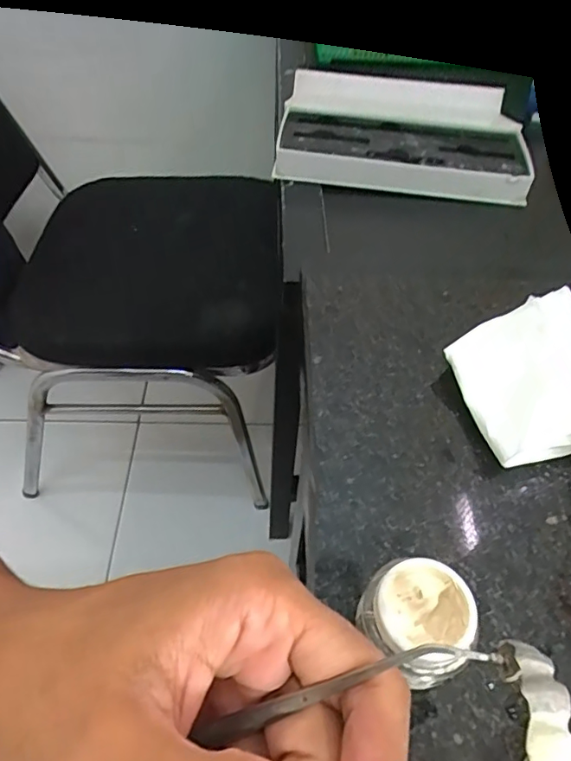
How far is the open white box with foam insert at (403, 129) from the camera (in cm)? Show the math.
Endpoints: (278, 127), (530, 154)
Physical size: about 22.8 cm
Apparent size = sqrt((530 - 278)^2 + (154 - 127)^2) = 253 px
Focal length: about 530 px
Depth = focal length * physical size / apparent size = 530 * 22.8 / 253 = 47.8 cm
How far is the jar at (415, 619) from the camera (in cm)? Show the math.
Endpoints: (378, 569), (465, 667)
Physical size: about 3.8 cm
Apparent size = sqrt((465 - 378)^2 + (667 - 569)^2) = 131 px
Depth = focal length * physical size / apparent size = 530 * 3.8 / 131 = 15.4 cm
